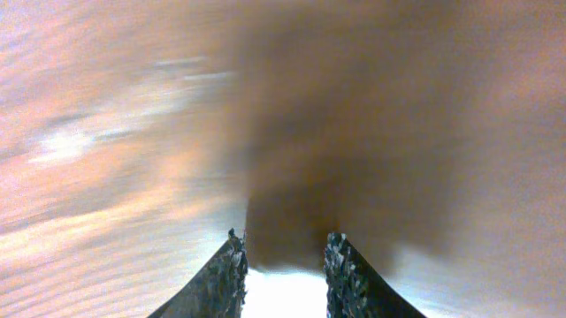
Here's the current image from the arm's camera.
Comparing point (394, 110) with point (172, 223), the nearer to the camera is point (394, 110).
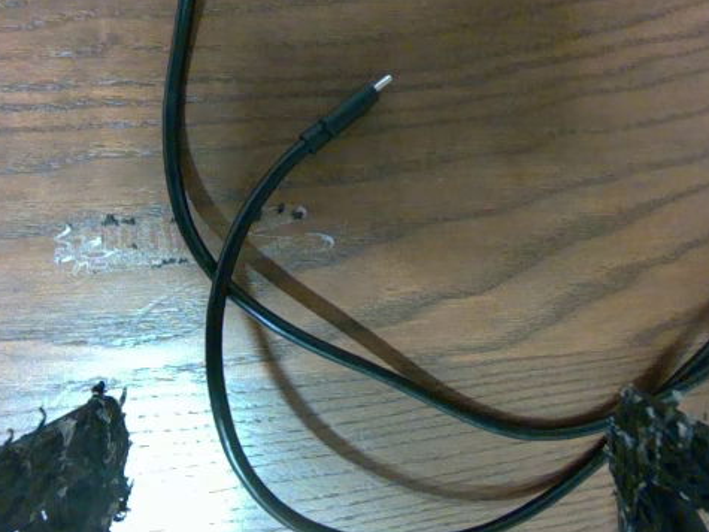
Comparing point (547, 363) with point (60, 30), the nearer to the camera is point (60, 30).
